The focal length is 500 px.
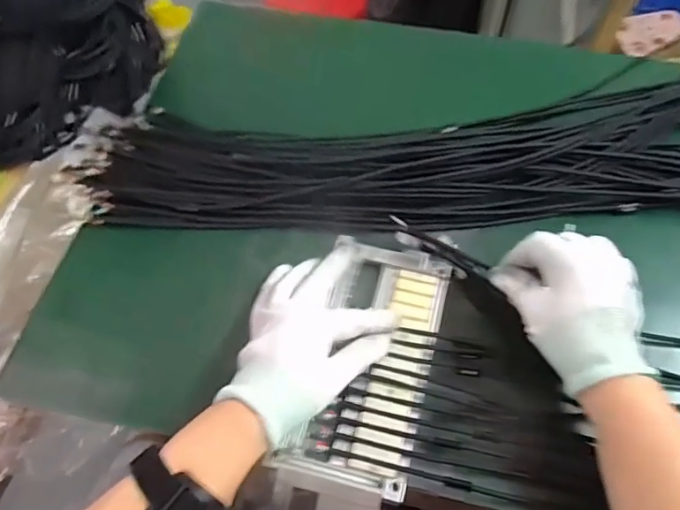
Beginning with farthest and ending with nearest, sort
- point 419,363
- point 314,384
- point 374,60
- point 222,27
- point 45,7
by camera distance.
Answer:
1. point 374,60
2. point 222,27
3. point 45,7
4. point 419,363
5. point 314,384

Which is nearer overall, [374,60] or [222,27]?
[222,27]

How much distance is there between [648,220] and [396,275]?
0.788 ft

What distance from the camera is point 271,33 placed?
0.68m

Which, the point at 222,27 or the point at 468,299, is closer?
the point at 468,299

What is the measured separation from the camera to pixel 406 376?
38.5 centimetres

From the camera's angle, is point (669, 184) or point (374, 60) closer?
point (669, 184)

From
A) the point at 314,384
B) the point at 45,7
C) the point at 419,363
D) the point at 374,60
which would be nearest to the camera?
the point at 314,384

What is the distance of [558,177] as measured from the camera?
1.545ft

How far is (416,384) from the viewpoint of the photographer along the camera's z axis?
38.2cm

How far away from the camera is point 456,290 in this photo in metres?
0.43

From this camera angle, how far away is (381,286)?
1.405 ft

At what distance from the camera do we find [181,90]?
2.143ft

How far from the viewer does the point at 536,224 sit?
0.48 m

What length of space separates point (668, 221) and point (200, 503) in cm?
45.6

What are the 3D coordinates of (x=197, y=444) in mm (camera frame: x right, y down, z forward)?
(-88, 119, 303)

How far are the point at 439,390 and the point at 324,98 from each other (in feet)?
1.59

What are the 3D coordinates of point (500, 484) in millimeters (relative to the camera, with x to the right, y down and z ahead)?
(118, 169, 349)

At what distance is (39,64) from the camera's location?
1.499 feet

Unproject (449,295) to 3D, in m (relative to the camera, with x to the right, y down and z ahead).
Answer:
(0.093, 0.036, 0.423)

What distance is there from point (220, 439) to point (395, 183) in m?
0.27

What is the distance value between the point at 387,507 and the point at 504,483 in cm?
47.3

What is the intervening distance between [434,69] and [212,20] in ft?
0.96
